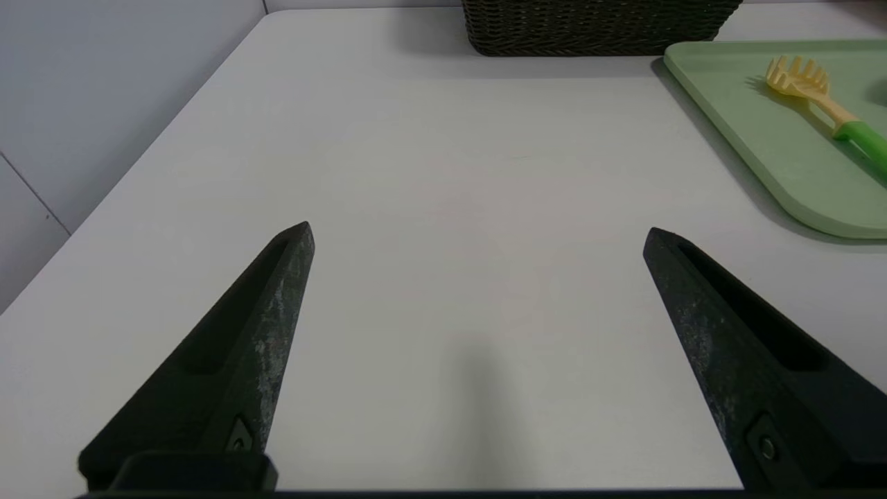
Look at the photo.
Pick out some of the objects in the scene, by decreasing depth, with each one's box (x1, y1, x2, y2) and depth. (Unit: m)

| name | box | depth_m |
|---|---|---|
| black wicker basket | [462, 0, 741, 56] | 0.406 |
| pasta fork | [766, 55, 887, 175] | 0.363 |
| green tray | [665, 40, 887, 239] | 0.279 |

